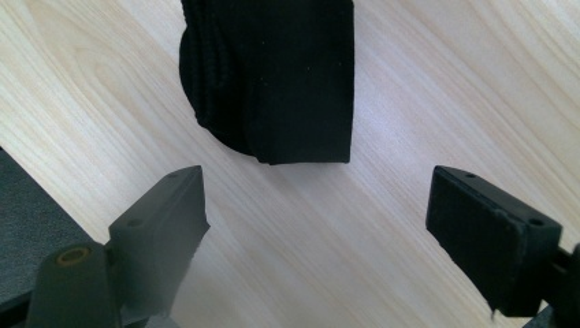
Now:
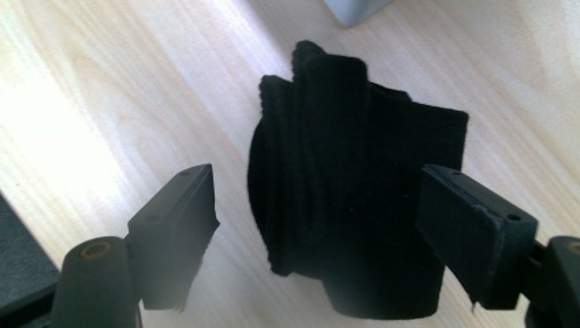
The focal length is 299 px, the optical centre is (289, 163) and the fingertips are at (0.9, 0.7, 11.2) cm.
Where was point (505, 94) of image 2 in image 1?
out of view
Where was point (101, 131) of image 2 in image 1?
[63, 65]
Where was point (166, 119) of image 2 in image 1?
[115, 46]
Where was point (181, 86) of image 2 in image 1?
[124, 17]
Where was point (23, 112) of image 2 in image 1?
out of view
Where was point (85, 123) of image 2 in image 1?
[47, 59]
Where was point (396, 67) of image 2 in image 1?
out of view
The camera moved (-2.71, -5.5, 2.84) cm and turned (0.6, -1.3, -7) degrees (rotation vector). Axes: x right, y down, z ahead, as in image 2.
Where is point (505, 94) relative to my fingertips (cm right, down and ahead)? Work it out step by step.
Match in image 1: out of view, so can't triangulate
Estimated depth ≈ 13.8 cm
Right of the camera = (x - centre x) * depth / focal length = (505 - 289) * 13.8 / 299 = 10.0 cm
Down from the camera = (y - centre y) * depth / focal length = (94 - 163) * 13.8 / 299 = -3.2 cm
Offset = (right, down, depth) - fingertips = (10.0, -3.2, 13.8) - (0.9, 0.7, 11.2) = (9.1, -3.9, 2.6) cm
Would closing now pinch that exact spot? no
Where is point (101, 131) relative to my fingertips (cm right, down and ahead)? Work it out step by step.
Match in image 1: (63, 65)
Lens distortion: small
With the camera's turn undone = (63, 65) rotated by (-0.6, 1.3, 7) degrees = (87, 44)
Parallax in y = 44 - 131 = -87 px
Pixels from centre = 44 - 163 = -119 px
Depth = (focal length * move down - pixels from centre * move ahead) / parallax = (299 * (-5.5) - (-119) * 2.84) / (-87) = (-1644.5 - (-337.96)) / (-87) = -1306.54 / (-87) = 15.0 cm
Right of the camera = (x - centre x) * depth / focal length = (101 - 289) * 15.0 / 299 = -9.4 cm
Down from the camera = (y - centre y) * depth / focal length = (131 - 163) * 15.0 / 299 = -1.6 cm
Offset = (right, down, depth) - fingertips = (-9.4, -1.6, 15.0) - (0.9, 0.7, 11.2) = (-10.3, -2.3, 3.8) cm
Would closing now pinch that exact spot? no
